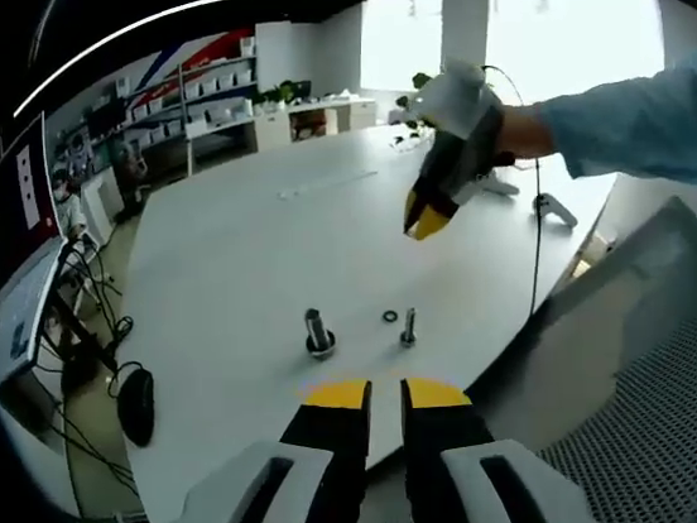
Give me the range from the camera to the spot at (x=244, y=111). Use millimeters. around 2677 millimeters
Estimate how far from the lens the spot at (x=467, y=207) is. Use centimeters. around 57.1 centimeters
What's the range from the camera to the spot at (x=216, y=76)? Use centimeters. around 372.7 centimeters
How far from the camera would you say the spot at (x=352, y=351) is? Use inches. around 12.3 inches
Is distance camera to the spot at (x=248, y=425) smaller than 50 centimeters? yes
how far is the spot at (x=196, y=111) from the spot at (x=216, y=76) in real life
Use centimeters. around 79.6 centimeters
